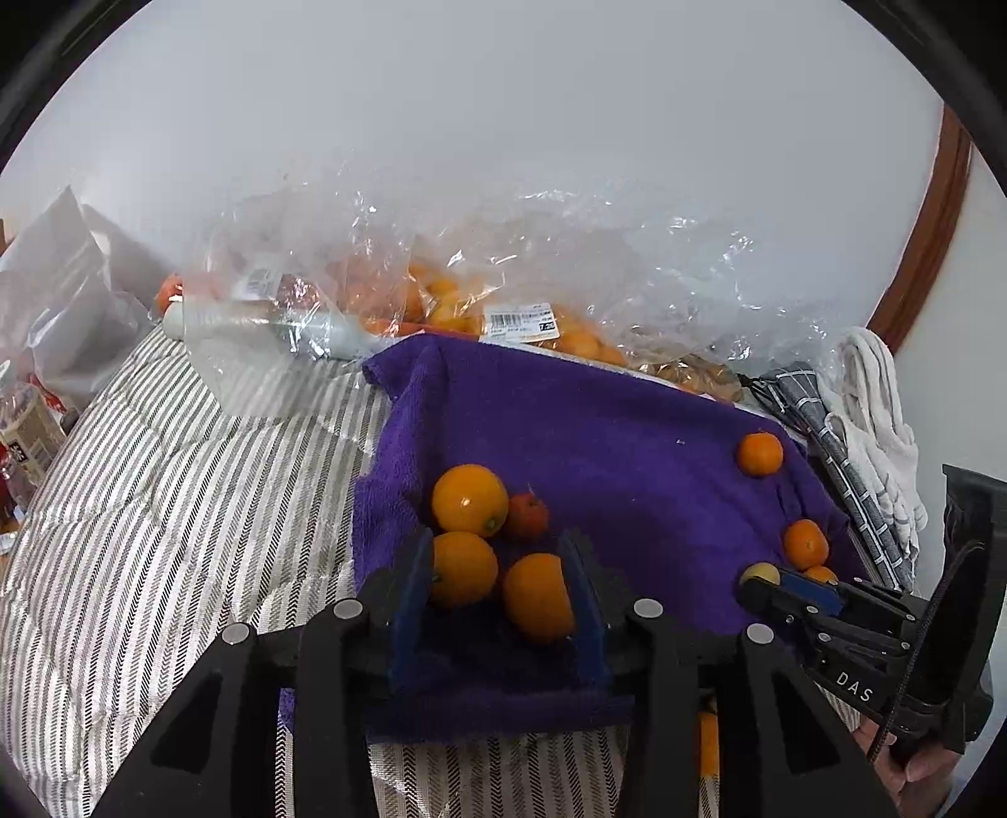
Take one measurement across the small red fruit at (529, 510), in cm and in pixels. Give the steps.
Actual size ≈ 2.2 cm
Endpoints: (523, 540), (533, 494)
Apparent size = √((533 - 523)² + (540 - 494)²) = 47 px
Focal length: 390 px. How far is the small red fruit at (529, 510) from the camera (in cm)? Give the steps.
Depth = focal length · actual size / apparent size = 390 · 2.2 / 47 = 18.3 cm
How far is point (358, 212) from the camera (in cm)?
24.9
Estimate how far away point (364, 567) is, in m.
0.123
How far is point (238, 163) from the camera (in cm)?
23.7
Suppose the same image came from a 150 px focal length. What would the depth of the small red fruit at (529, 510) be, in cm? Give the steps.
Depth = focal length · actual size / apparent size = 150 · 2.2 / 47 = 7.0 cm
